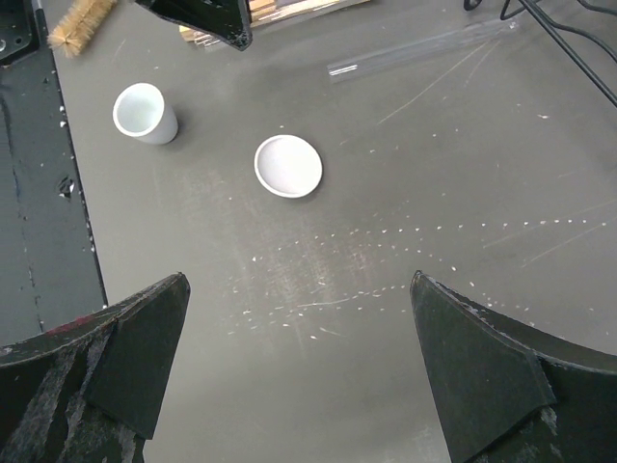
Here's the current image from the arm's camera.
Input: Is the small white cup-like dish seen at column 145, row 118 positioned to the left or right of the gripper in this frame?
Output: It's left for the small white cup-like dish seen at column 145, row 118.
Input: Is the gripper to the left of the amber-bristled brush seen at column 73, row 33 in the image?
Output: no
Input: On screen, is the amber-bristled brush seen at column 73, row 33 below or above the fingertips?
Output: The amber-bristled brush seen at column 73, row 33 appears above the fingertips in the image.
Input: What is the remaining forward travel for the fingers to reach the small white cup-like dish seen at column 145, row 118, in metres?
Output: The small white cup-like dish seen at column 145, row 118 is 0.197 metres ahead.
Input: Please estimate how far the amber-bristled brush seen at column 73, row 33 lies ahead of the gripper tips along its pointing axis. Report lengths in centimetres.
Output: 29.7 centimetres from the fingertips.
